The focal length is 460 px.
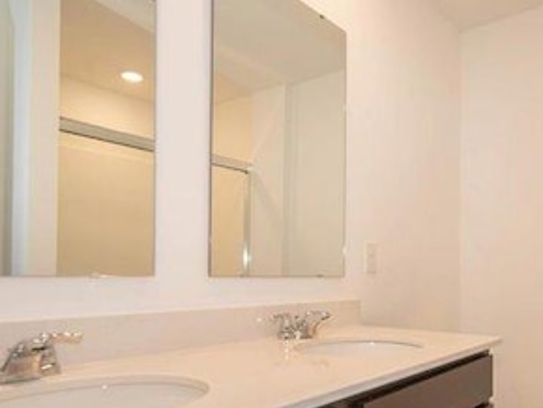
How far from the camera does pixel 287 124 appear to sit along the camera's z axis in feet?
5.36

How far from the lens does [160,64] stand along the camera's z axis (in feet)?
4.23

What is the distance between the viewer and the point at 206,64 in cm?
138

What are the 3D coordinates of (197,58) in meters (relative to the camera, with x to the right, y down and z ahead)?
(-0.18, -0.37, 1.37)

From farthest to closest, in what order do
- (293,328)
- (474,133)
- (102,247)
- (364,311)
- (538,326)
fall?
(474,133) > (538,326) > (364,311) > (293,328) > (102,247)

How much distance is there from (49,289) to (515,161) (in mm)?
2164

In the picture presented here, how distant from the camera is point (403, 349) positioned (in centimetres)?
126

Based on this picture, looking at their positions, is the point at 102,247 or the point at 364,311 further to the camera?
the point at 364,311

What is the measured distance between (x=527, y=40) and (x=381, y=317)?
164 cm

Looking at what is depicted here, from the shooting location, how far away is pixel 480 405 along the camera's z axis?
3.92 feet

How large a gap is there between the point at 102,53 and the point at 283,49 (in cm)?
63

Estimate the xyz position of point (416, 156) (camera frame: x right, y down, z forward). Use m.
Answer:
(0.70, -0.21, 2.16)

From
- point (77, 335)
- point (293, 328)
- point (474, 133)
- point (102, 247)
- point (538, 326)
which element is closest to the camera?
point (77, 335)

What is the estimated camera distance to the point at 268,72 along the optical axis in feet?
5.18

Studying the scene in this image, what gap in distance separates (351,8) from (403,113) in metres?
0.50

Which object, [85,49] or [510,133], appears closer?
[85,49]

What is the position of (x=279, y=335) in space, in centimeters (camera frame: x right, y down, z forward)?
(3, 41, 136)

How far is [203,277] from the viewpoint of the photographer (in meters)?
1.30

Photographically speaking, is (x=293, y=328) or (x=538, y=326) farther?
(x=538, y=326)

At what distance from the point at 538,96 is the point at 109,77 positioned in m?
2.03

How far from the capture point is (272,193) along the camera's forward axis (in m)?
1.54

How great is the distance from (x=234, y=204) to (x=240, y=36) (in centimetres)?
50

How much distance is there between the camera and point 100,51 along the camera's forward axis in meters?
1.21
